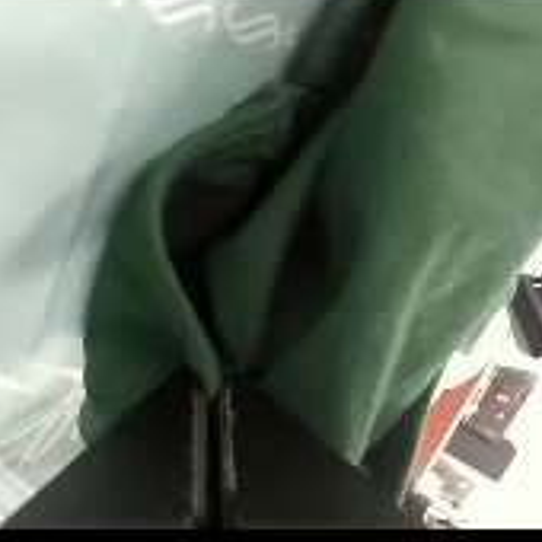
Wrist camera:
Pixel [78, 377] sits 21 centimetres from the camera.
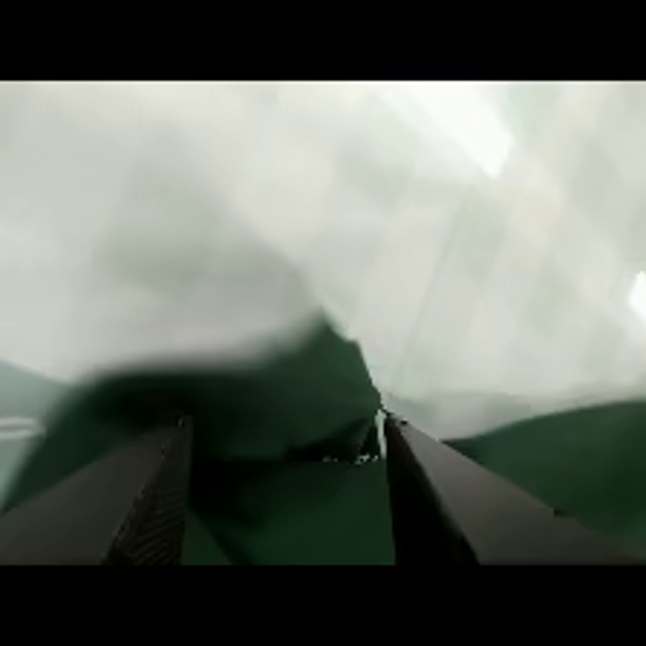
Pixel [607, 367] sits 46 centimetres from the camera.
